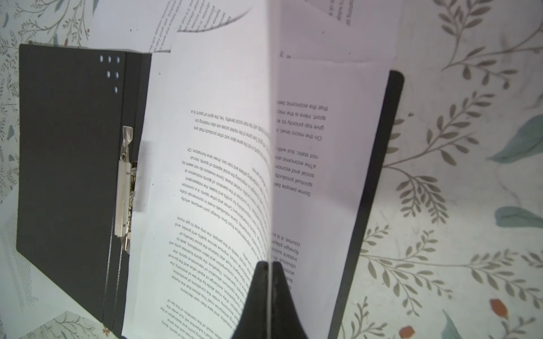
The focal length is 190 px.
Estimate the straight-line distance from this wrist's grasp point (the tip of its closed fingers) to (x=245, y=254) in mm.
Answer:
71

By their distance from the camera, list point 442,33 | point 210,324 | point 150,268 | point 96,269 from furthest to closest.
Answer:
1. point 96,269
2. point 150,268
3. point 210,324
4. point 442,33

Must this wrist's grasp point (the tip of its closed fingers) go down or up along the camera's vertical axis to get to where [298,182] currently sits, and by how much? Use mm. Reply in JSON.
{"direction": "up", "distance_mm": 38}

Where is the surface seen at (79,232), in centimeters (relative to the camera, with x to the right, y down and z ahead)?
(-24.8, 8.3, 24.6)

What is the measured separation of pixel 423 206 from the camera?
0.381 ft

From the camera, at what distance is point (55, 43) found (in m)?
0.25

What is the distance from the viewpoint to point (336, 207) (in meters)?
0.13

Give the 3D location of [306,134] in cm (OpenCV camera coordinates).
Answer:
(2.6, -2.1, 13.9)

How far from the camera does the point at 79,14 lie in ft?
0.76

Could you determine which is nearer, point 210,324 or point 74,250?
point 210,324

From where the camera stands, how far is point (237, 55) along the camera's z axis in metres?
0.15

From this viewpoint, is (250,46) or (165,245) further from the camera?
(165,245)

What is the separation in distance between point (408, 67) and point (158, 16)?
0.22m

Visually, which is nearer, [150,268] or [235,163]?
[235,163]

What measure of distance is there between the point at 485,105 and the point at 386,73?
0.177 ft

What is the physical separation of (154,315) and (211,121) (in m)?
0.20

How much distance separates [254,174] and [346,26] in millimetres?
117

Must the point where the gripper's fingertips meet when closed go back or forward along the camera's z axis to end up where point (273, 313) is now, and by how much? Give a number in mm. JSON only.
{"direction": "back", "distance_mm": 31}

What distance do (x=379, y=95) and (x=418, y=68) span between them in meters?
0.03

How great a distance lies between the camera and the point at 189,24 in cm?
17.1

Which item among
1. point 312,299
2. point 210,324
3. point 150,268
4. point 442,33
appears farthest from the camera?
point 150,268

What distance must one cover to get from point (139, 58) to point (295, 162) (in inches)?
7.48

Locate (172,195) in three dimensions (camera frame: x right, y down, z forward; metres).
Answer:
(-0.096, 0.028, 0.185)

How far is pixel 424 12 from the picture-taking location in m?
0.11

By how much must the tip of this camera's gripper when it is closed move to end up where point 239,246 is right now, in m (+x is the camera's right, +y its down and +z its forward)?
(-0.025, 0.014, 0.066)

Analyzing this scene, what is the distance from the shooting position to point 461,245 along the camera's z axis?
0.363ft

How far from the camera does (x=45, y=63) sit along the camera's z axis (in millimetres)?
257
